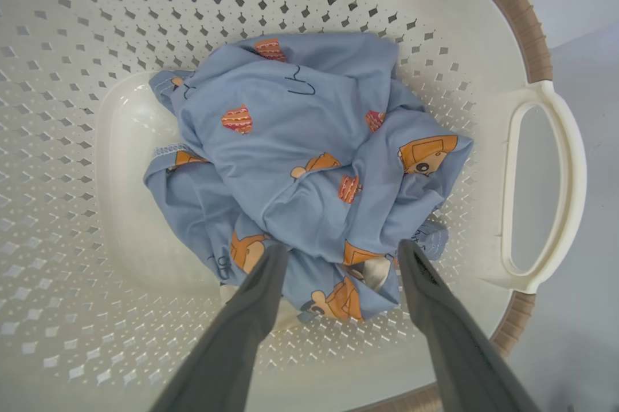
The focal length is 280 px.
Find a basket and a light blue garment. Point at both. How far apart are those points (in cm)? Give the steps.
Basket: at (100, 309), depth: about 16.6 cm
Light blue garment: at (301, 183), depth: about 15.2 cm
Gap in the image plane: about 14.5 cm
Depth gap = 16.6 - 15.2 = 1.4 cm
Distance = sqrt(gap in the image plane^2 + depth gap^2) = sqrt(14.5^2 + 1.4^2) = 14.6 cm
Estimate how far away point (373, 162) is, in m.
0.16
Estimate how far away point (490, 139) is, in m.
0.16
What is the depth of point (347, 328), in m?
0.18
